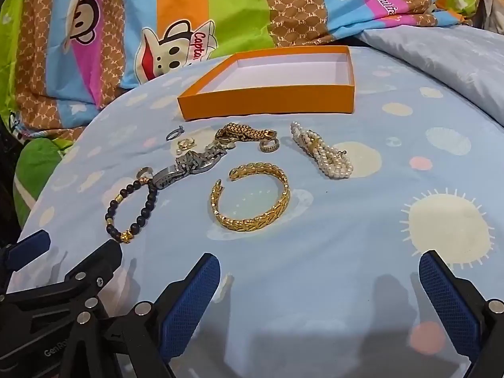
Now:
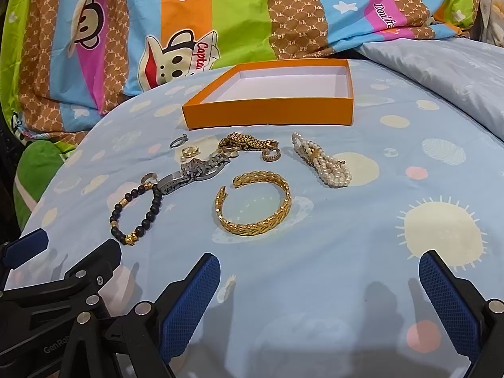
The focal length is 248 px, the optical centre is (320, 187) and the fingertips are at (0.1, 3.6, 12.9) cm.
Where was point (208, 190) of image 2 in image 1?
[204, 184]
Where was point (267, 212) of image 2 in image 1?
[265, 206]
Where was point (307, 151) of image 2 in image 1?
[307, 141]
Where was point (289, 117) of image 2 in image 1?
[288, 105]
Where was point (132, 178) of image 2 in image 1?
[127, 173]
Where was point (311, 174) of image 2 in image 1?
[311, 165]
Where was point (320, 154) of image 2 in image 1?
[320, 144]
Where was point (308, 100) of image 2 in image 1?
[307, 87]
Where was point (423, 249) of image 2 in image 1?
[424, 247]
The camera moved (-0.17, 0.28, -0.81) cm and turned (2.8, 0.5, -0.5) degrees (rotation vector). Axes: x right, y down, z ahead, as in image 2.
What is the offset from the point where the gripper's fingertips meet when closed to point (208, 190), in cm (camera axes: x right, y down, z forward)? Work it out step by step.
Same point in image 1: (204, 184)
Lens distortion: small
With the camera's turn undone = (204, 184) rotated by (-2.8, -0.5, 0.5) degrees = (201, 195)
Disparity in x = 201 − 208 = -7 px, too small to triangulate
Depth by eye ≈ 19.1 cm
Right of the camera ≈ -9.3 cm
Down from the camera ≈ 0.3 cm
From the fingertips = (right, down, depth) − fingertips = (-9.3, 0.3, 19.1) − (0.1, 3.6, 12.9) = (-9.4, -3.3, 6.2) cm
Would the fingertips close on that exact spot? no
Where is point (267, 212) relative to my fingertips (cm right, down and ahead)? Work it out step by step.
Same point in image 1: (265, 206)
Lens distortion: small
With the camera's turn undone = (265, 206) rotated by (-2.8, -0.5, 0.5) degrees = (262, 218)
Disparity in y = 218 − 212 = 6 px, too small to triangulate
Depth by eye ≈ 17.2 cm
Right of the camera = (x − centre x) × depth ÷ focal length = (267 − 320) × 17.2 ÷ 248 = -3.7 cm
Down from the camera = (y − centre y) × depth ÷ focal length = (212 − 187) × 17.2 ÷ 248 = 1.7 cm
From the fingertips = (right, down, depth) − fingertips = (-3.7, 1.7, 17.2) − (0.1, 3.6, 12.9) = (-3.8, -1.9, 4.3) cm
Would the fingertips close on that exact spot? no
